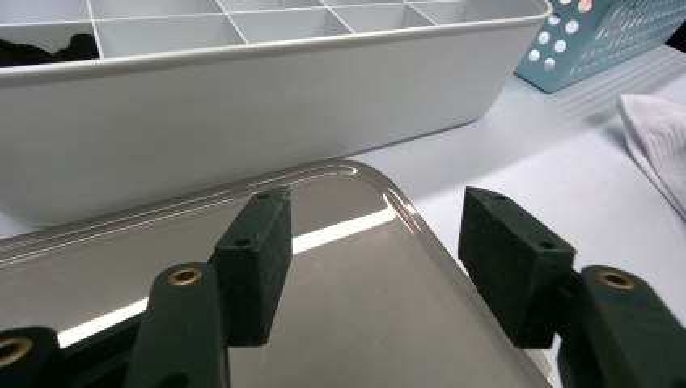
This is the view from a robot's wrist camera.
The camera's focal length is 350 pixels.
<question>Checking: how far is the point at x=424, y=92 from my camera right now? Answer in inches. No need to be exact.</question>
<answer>The point at x=424, y=92 sits about 8 inches away.</answer>
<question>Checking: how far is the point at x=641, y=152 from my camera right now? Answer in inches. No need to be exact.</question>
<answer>The point at x=641, y=152 sits about 10 inches away.</answer>
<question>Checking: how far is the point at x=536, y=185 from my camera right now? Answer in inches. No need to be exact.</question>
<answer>The point at x=536, y=185 sits about 9 inches away.</answer>
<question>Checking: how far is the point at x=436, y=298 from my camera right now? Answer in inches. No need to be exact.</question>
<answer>The point at x=436, y=298 sits about 6 inches away.</answer>
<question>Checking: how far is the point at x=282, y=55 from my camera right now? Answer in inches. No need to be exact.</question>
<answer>The point at x=282, y=55 sits about 5 inches away.</answer>
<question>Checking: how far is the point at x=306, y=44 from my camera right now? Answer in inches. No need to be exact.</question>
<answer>The point at x=306, y=44 sits about 5 inches away.</answer>
